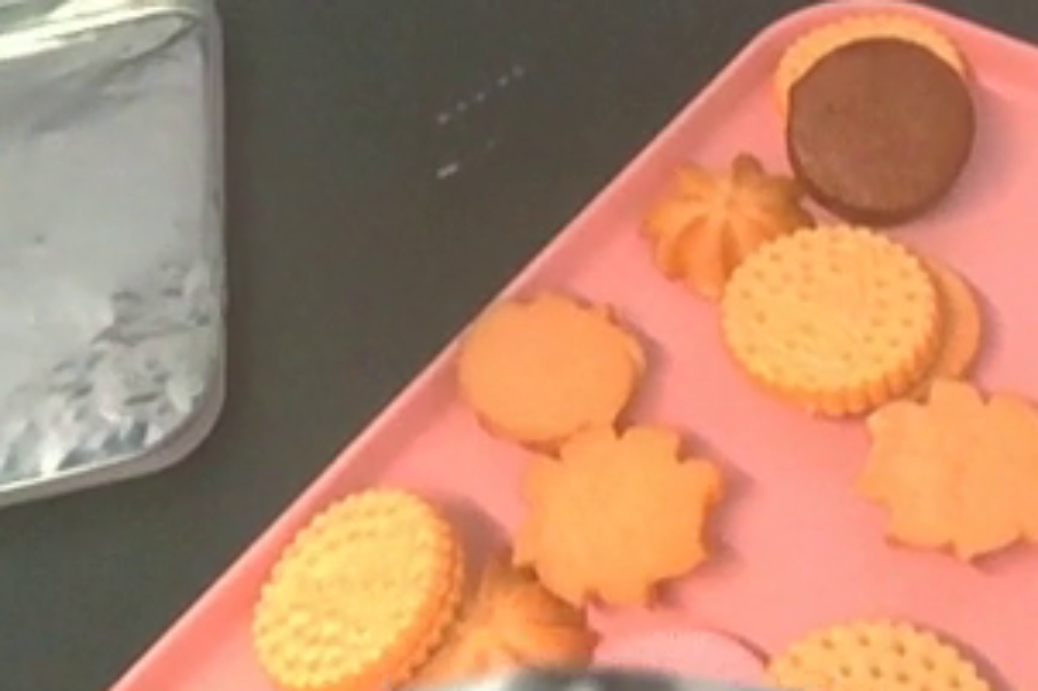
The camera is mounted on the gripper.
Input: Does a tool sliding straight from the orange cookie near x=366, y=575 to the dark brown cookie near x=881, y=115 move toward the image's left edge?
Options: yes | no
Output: no
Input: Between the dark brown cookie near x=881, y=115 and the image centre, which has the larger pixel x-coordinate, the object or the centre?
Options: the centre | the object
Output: the object
